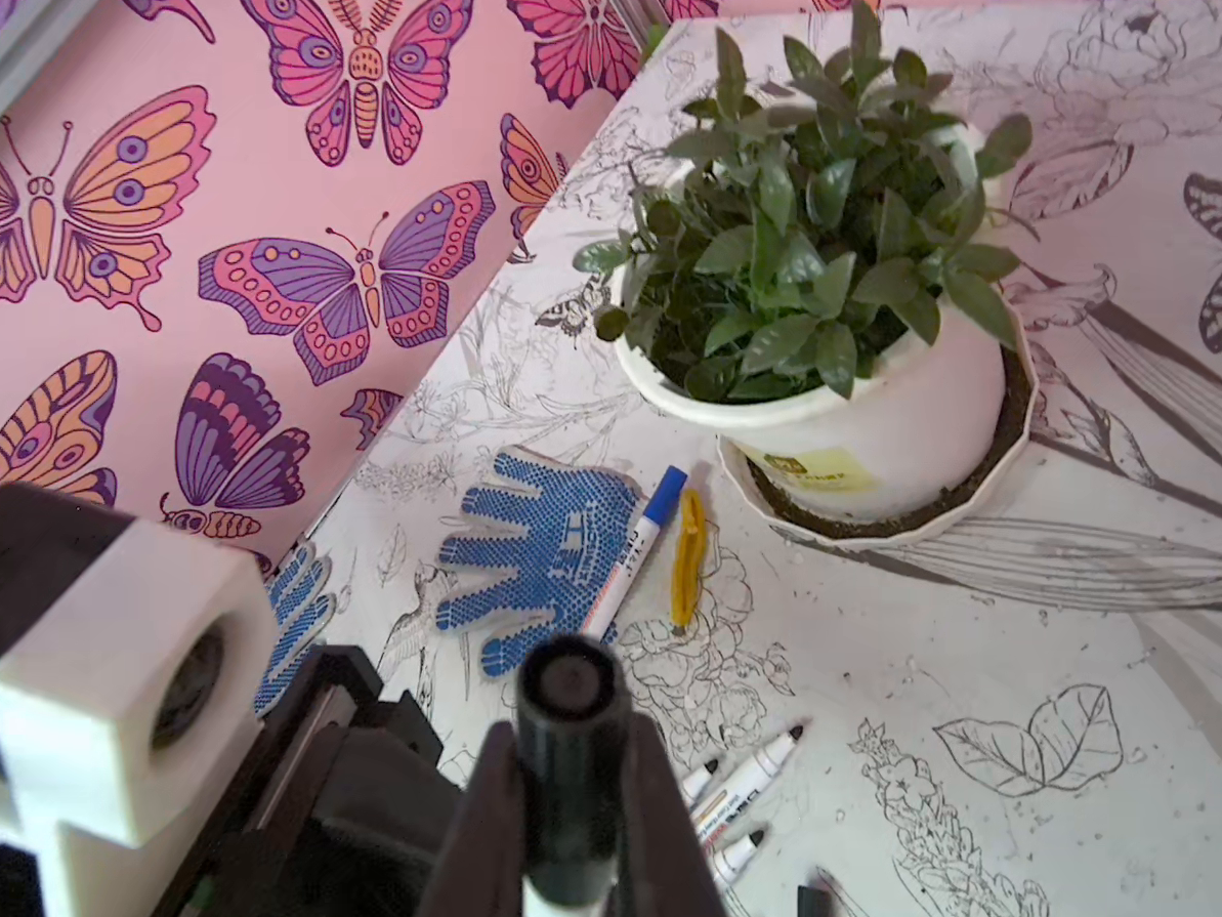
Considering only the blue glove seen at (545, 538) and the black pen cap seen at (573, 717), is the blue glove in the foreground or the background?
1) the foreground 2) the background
2) the background

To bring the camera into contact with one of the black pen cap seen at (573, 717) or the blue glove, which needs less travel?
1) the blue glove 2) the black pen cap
2) the black pen cap

